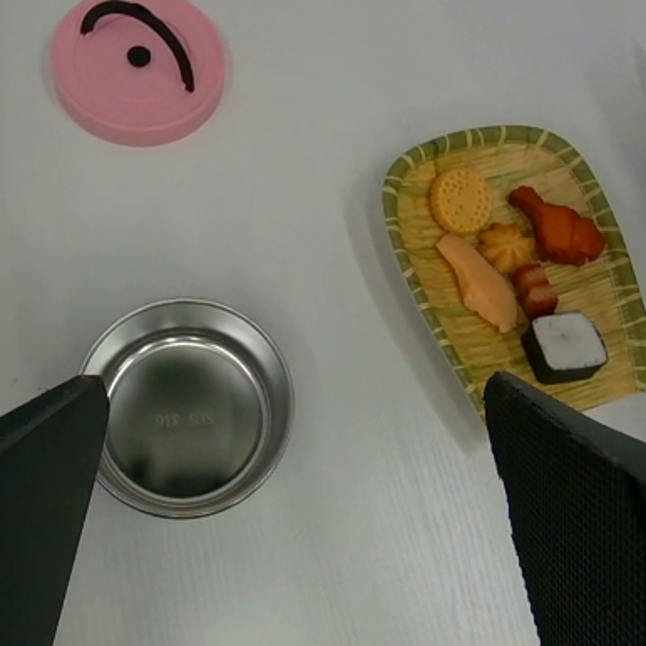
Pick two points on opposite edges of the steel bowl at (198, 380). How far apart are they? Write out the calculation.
Real span ≈ 12.1 cm
Opposite edges: (176, 301), (206, 514)
Apparent span = √((206 − 176)² + (514 − 301)²) = 215 px
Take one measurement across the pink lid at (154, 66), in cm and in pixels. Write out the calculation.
Real span ≈ 11.9 cm
Opposite edges: (52, 66), (225, 66)
Apparent span = 225 − 52 = 173 px
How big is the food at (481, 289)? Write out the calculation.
Real span ≈ 7.4 cm
Opposite edges: (436, 244), (514, 322)
Apparent span = √((514 − 436)² + (322 − 244)²) = 110 px
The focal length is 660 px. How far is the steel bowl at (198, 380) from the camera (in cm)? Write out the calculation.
Distance = focal length × real span ÷ apparent span = 660 × 12.1 ÷ 215 = 37.1 cm
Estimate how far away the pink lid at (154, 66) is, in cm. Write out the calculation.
Distance = focal length × real span ÷ apparent span = 660 × 11.9 ÷ 173 = 45.4 cm
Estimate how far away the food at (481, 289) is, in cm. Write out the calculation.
Distance = focal length × real span ÷ apparent span = 660 × 7.4 ÷ 110 = 44.4 cm
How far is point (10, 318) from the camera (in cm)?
40.9
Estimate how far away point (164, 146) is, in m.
0.462
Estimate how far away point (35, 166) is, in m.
0.443
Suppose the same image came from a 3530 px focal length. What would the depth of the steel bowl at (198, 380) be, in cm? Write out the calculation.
Distance = focal length × real span ÷ apparent span = 3530 × 12.1 ÷ 215 = 198.7 cm
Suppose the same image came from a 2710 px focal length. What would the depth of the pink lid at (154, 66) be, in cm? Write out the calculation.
Distance = focal length × real span ÷ apparent span = 2710 × 11.9 ÷ 173 = 186.4 cm
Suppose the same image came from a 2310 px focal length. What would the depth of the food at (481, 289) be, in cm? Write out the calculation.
Distance = focal length × real span ÷ apparent span = 2310 × 7.4 ÷ 110 = 155.4 cm
